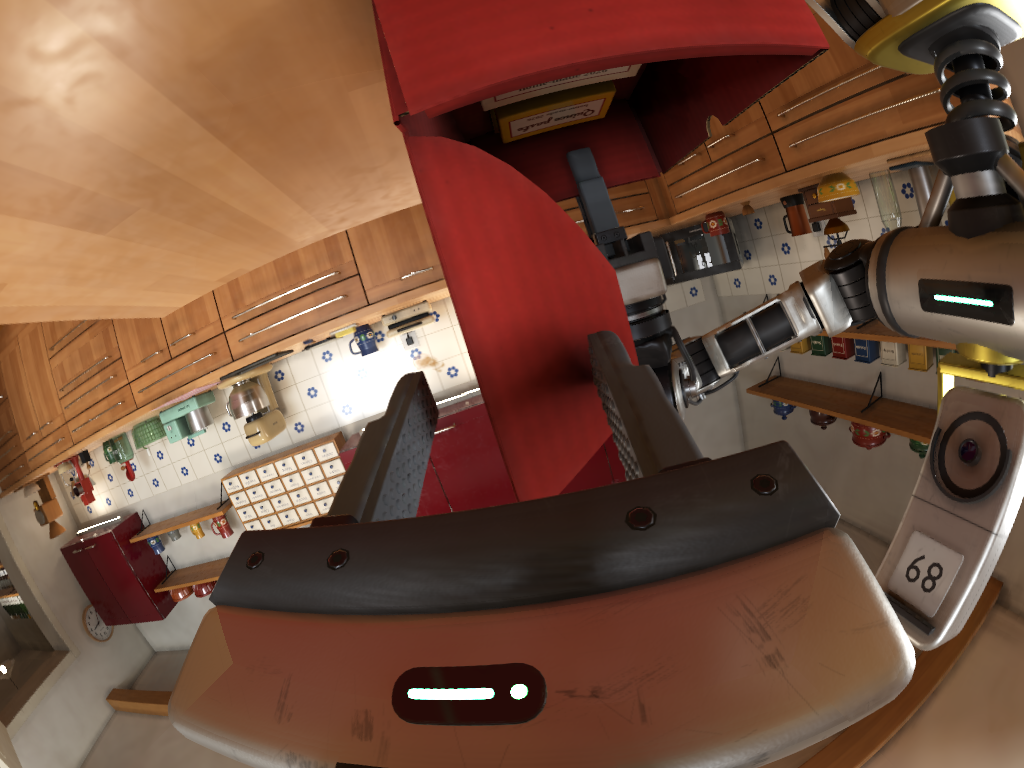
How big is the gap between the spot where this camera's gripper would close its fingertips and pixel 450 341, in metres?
1.98

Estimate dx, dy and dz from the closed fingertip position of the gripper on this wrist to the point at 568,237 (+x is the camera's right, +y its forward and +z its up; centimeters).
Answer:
(2.2, -0.7, 5.1)

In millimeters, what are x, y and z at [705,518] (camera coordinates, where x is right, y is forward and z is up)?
(28, 53, -20)

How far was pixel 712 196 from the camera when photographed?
1265 millimetres

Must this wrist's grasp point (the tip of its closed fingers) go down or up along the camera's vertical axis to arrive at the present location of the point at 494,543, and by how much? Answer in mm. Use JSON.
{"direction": "down", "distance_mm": 28}

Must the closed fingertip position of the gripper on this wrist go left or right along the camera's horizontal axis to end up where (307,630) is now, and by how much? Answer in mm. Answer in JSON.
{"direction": "left", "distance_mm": 30}

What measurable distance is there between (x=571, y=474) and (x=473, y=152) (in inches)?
4.77

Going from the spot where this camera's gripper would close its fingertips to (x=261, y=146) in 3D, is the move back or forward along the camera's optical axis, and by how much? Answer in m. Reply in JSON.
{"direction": "forward", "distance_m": 0.043}

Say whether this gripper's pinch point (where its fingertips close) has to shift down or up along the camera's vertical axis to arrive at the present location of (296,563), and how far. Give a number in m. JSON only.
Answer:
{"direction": "down", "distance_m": 0.036}

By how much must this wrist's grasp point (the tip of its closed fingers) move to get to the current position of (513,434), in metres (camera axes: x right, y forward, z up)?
(0.001, -0.014, -0.020)

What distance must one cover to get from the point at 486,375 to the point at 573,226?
0.07 m

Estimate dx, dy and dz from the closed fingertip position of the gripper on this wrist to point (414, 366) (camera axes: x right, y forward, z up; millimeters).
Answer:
(-501, 1934, 87)

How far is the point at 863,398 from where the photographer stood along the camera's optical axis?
4.468 feet

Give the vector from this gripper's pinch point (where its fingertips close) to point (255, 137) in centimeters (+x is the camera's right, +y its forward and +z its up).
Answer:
(-15.3, 3.0, 14.4)

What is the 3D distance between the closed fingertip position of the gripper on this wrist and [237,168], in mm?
235

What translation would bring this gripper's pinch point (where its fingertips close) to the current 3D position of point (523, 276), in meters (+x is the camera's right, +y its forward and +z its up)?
(0.005, -0.016, 0.033)

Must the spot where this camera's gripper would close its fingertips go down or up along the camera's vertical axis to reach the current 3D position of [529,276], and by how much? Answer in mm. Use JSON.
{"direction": "up", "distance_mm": 34}

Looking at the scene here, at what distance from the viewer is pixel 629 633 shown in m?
0.04

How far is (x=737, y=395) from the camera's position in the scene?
245.0cm

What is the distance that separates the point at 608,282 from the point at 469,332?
2.47 inches
